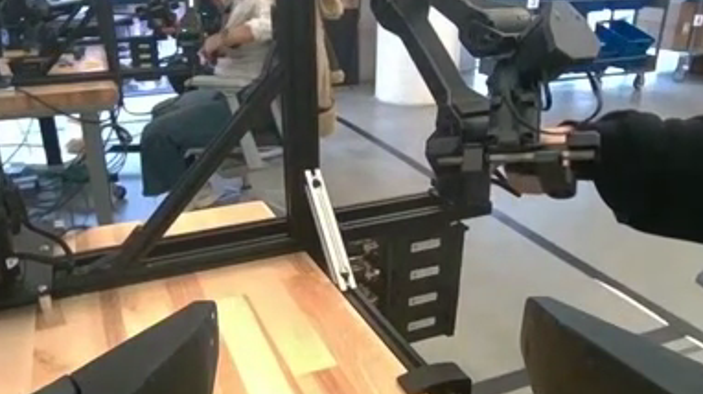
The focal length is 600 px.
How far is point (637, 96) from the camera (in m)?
4.600
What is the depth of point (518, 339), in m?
2.017
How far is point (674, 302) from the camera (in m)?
2.208
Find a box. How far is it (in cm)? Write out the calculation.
Pixel: (685, 37)
Edges: (700, 0), (700, 50)
Apparent size = 50 - 0 = 50 px
Physical size: about 39.4 cm
Depth = focal length * physical size / apparent size = 600 * 39.4 / 50 = 472.8 cm
